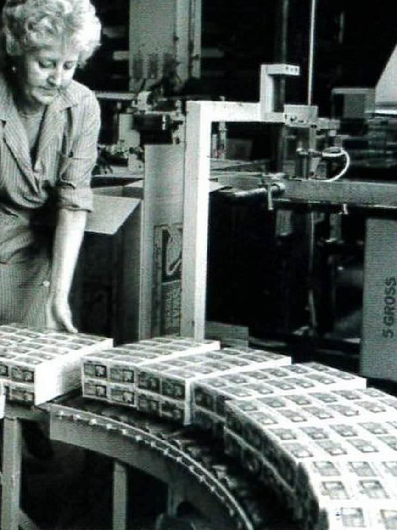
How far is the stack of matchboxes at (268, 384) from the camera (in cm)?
198.7
